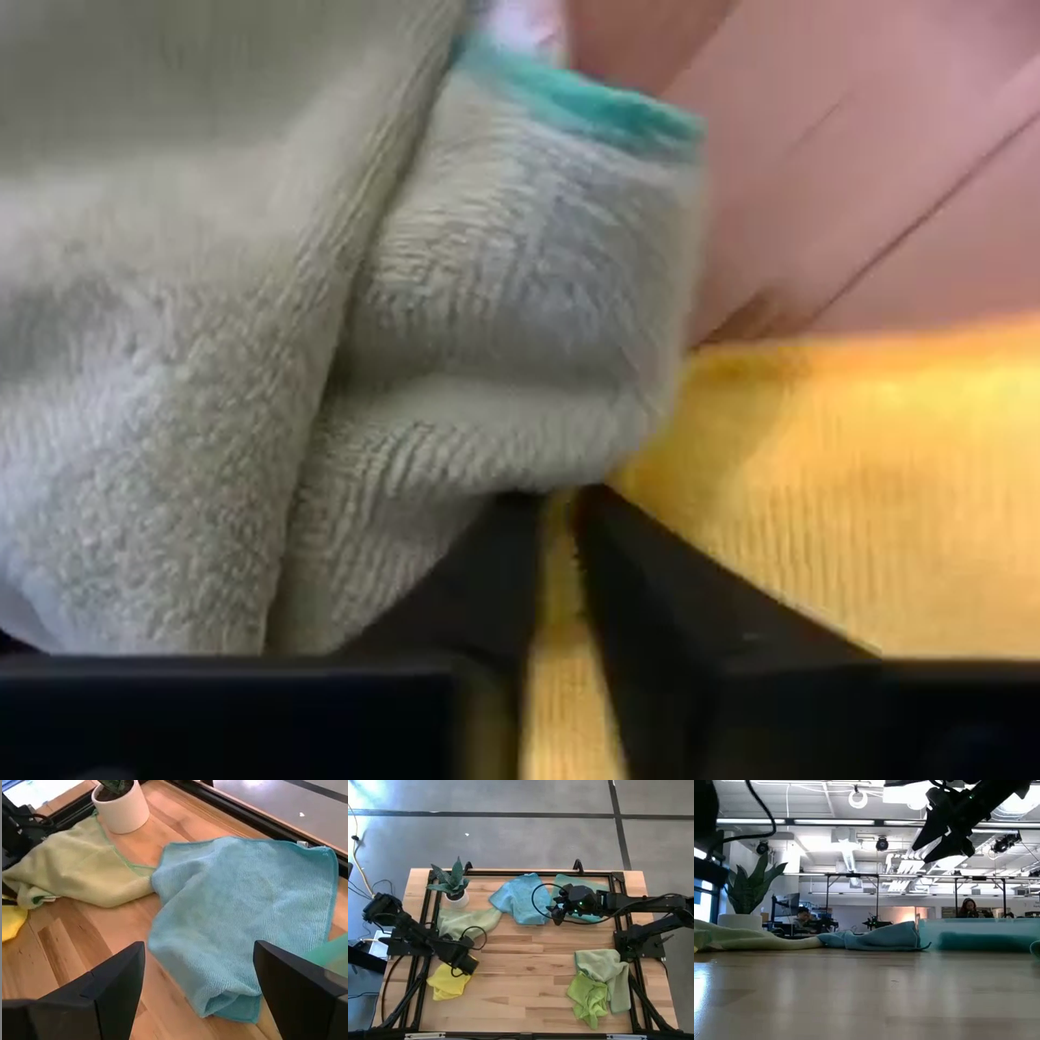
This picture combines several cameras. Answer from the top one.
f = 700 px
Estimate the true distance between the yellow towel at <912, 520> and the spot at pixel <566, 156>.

Approx. 6.9 cm

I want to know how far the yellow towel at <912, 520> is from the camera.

Approx. 9.9 cm

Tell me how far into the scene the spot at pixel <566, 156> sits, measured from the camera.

Approx. 9.0 cm

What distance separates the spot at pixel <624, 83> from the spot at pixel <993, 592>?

Approx. 8.8 cm

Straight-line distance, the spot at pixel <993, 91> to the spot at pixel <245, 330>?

Approx. 10.4 cm

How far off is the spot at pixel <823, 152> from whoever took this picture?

Approx. 10.0 cm

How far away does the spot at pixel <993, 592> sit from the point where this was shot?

Approx. 9.6 cm

